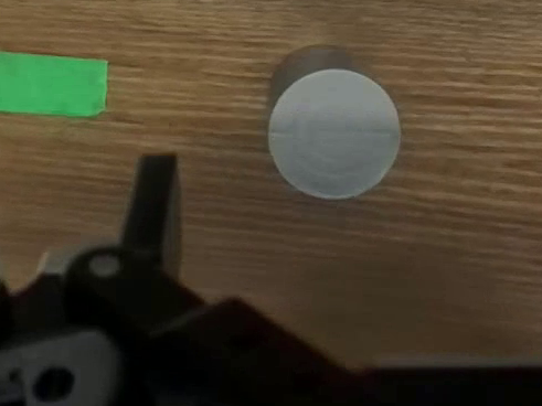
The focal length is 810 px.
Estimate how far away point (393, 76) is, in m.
0.331
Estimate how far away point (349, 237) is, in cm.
34.6
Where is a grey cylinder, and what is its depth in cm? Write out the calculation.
Location: (335, 134)
Edge pixels: (268, 123), (399, 123)
Span in the image = 399 − 268 = 131 px
Physical span ≈ 4.2 cm
Distance from the camera = focal length × physical span / span in the image = 810 × 4.2 / 131 = 26.0 cm
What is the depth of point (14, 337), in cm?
11.0
